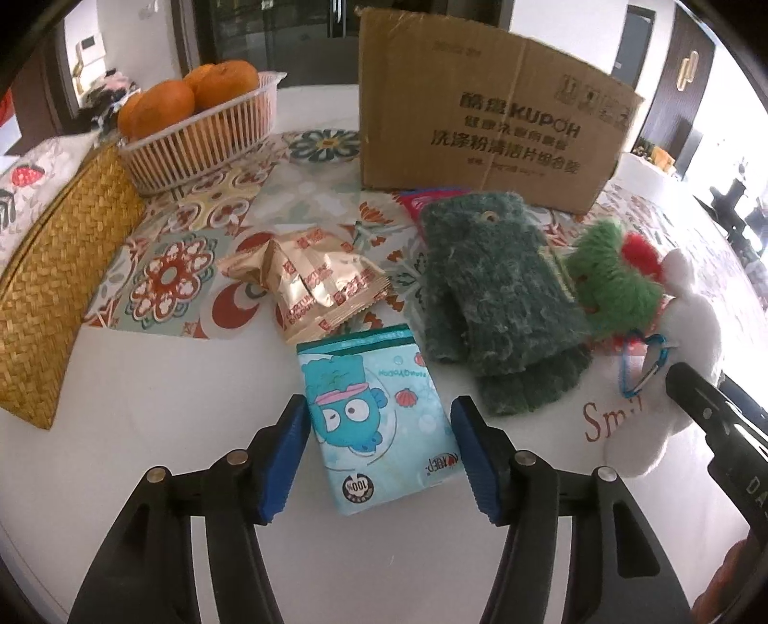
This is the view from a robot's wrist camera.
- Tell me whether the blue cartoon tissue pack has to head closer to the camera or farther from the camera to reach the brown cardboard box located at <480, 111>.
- Farther.
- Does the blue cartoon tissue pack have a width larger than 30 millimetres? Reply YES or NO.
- YES.
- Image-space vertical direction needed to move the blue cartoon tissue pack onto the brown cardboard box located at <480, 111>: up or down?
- Up.
